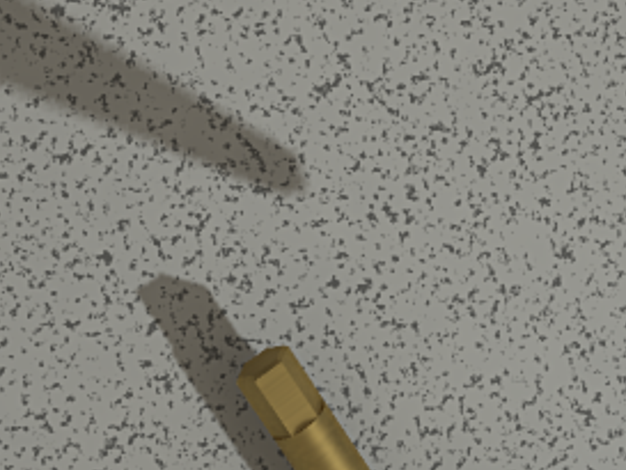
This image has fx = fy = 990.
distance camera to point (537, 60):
158 millimetres
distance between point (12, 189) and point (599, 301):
94 millimetres
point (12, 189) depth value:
140 millimetres
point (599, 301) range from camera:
165 millimetres
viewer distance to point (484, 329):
161 millimetres
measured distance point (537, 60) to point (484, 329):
43 millimetres
